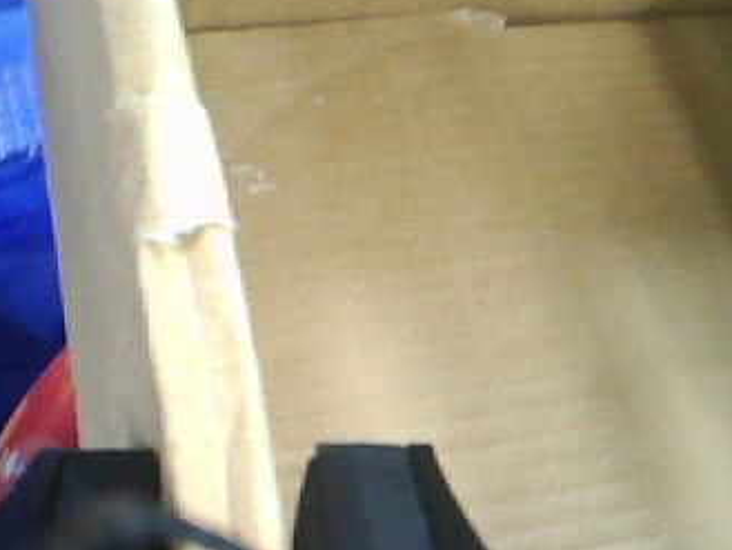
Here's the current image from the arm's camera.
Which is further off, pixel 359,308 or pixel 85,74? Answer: pixel 359,308
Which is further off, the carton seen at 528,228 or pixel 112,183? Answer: the carton seen at 528,228
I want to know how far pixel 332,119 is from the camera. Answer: 35.5 centimeters
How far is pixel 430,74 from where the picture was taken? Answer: 36.6 centimeters
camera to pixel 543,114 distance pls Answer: 37.4 centimeters
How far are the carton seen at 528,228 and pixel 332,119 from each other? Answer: 7.1 centimeters
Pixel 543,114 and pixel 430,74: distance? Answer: 4.0 centimeters
